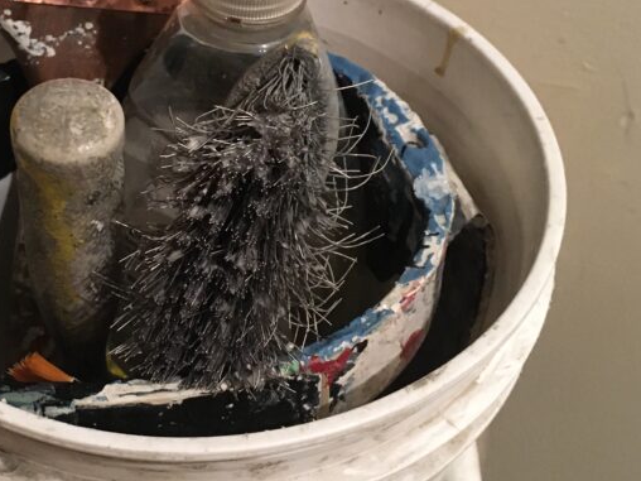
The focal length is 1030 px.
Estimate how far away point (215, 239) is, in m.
0.344
